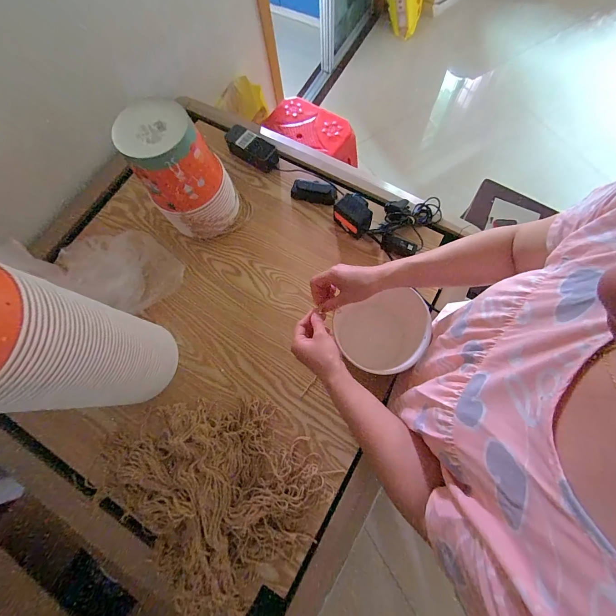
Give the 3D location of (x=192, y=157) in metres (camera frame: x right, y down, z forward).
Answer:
(-0.203, -0.267, 0.535)

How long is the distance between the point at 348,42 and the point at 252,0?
41.06 inches

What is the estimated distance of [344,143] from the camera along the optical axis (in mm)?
988

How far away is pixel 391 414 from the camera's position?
42.2 centimetres

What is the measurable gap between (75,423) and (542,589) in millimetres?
720

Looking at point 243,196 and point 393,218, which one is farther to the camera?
point 243,196

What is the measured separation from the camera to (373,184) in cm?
71.9

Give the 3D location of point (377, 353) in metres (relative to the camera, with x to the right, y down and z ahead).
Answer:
(0.176, 0.114, 0.767)

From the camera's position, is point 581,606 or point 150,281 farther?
point 150,281

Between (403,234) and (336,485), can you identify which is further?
(403,234)

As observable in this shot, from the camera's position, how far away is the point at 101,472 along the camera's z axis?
0.585m

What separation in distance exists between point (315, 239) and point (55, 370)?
50.8 cm

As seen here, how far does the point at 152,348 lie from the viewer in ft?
1.888

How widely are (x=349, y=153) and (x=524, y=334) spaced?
91.1 cm

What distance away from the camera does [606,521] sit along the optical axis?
0.572 feet

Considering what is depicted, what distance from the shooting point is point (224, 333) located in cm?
65.1

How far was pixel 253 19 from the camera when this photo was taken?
108.6 centimetres

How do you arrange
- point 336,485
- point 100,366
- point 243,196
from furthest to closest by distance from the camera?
point 243,196, point 336,485, point 100,366

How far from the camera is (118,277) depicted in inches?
24.53

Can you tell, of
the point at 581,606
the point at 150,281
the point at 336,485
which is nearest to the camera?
the point at 581,606

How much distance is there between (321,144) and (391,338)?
0.681m

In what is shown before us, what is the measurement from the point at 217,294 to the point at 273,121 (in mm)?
682

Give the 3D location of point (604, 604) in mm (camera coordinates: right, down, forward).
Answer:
(155, 154, 160)
